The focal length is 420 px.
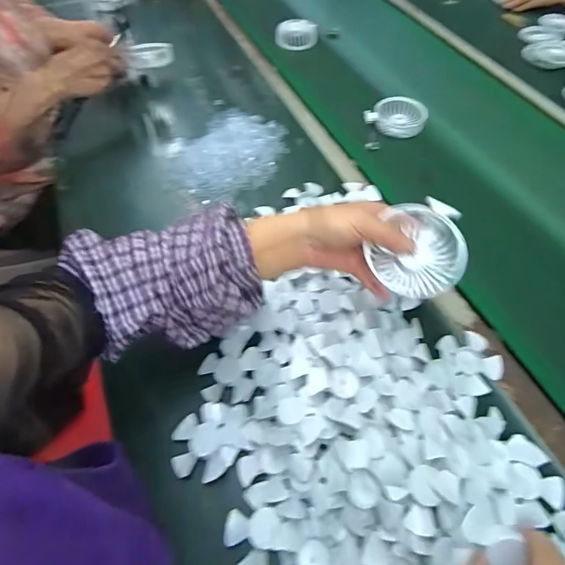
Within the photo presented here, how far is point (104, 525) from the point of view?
0.303 m

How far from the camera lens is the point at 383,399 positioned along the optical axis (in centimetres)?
43.9

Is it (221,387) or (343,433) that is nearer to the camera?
(343,433)

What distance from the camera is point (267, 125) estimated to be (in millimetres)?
712

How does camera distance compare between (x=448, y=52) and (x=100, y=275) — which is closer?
(x=100, y=275)

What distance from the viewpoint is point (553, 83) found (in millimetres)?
805

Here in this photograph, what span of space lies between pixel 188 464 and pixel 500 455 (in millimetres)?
310

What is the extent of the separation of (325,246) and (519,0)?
3.548 ft

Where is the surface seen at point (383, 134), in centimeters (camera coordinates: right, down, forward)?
(18.6, -27.2, 71.6)

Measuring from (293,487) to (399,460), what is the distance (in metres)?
0.104

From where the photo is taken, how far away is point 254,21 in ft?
3.180

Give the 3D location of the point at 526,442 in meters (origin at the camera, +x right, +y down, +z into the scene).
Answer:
(0.254, 0.163, 0.436)

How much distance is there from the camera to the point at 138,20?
1.039 metres

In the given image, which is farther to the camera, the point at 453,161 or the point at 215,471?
the point at 453,161

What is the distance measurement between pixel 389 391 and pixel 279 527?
0.517 ft

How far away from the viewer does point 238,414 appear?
18.78 inches

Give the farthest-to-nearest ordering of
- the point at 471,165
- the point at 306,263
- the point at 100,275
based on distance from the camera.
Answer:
1. the point at 471,165
2. the point at 306,263
3. the point at 100,275

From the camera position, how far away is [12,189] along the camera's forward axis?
0.782 meters

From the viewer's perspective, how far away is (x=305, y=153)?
68.8 centimetres

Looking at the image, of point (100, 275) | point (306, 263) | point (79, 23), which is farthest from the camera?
point (79, 23)

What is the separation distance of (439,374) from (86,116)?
0.778 metres

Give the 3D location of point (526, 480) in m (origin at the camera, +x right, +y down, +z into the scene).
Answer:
(0.240, 0.190, 0.417)

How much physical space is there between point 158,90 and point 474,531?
0.878 metres
